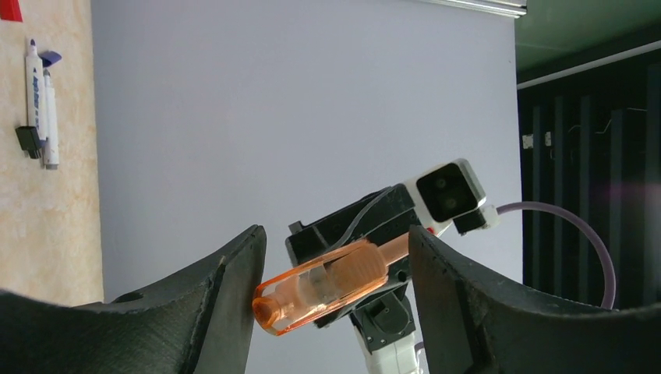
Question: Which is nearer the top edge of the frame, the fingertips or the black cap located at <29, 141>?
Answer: The black cap located at <29, 141>

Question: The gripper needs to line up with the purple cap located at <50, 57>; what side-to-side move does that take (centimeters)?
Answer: Left 33.0 centimeters

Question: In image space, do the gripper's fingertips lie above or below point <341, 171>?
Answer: Below

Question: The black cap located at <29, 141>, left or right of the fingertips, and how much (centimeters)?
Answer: Left 31.2 centimeters

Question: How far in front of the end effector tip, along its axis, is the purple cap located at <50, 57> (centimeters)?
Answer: 28.0 centimeters

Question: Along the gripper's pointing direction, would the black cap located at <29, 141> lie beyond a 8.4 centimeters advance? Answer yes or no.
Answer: Yes

